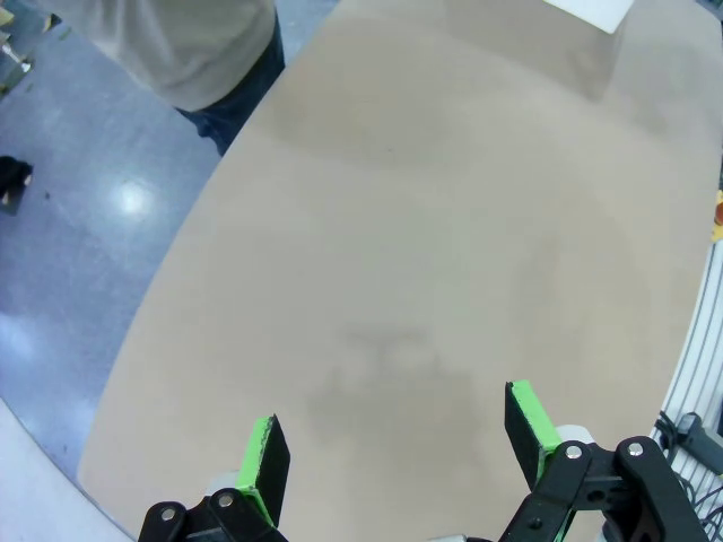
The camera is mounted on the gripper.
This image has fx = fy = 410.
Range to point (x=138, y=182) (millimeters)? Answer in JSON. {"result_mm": 1509}
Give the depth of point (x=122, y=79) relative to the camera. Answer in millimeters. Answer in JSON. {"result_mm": 1643}
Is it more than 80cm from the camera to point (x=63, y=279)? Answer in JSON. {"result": true}
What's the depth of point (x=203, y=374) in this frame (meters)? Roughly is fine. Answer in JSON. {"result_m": 0.43}
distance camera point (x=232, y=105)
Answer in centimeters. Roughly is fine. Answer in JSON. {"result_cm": 64}
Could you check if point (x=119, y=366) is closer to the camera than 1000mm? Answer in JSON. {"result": true}
